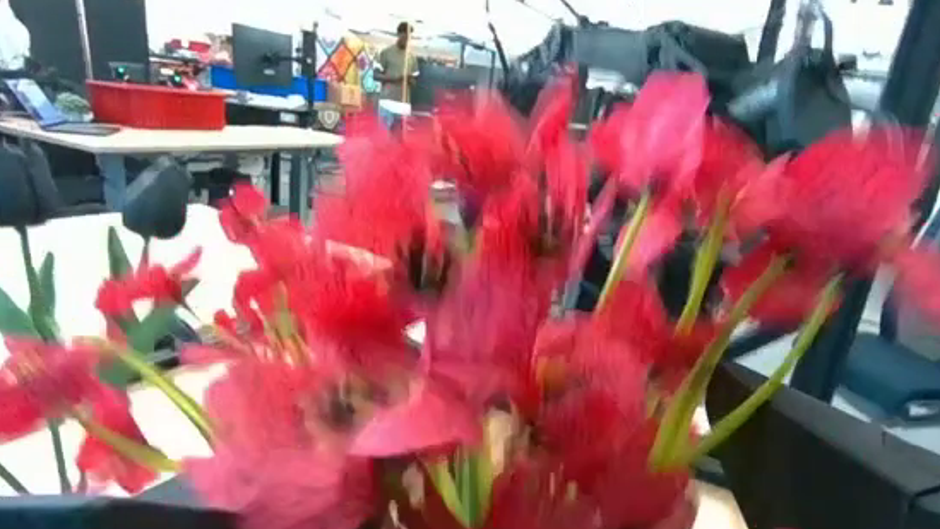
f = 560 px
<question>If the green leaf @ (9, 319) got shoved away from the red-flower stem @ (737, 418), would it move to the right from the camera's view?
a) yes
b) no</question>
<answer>b)</answer>
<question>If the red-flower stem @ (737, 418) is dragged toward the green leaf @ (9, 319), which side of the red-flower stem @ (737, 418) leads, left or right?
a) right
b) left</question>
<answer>b)</answer>
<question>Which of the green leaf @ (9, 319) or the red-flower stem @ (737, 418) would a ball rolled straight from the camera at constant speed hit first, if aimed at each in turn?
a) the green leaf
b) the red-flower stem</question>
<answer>b)</answer>
